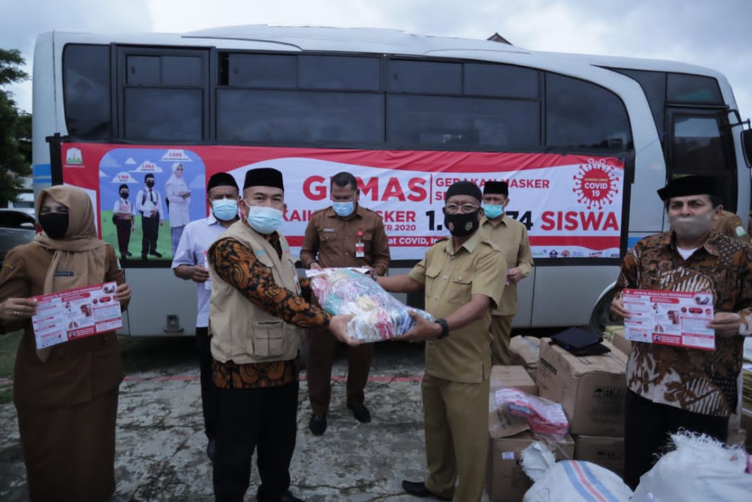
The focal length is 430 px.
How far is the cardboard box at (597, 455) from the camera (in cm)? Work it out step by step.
Endpoints: (573, 456), (623, 456)
Physical size ~ 32.9 cm
Apparent size = 623 - 573 = 50 px
Depth = focal length * physical size / apparent size = 430 * 32.9 / 50 = 282.9 cm
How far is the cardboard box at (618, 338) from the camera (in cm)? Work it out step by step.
Endpoints: (605, 327), (631, 347)
Physical size ~ 27.8 cm
Apparent size = sqrt((631 - 605)**2 + (347 - 327)**2) = 33 px
Depth = focal length * physical size / apparent size = 430 * 27.8 / 33 = 362.2 cm
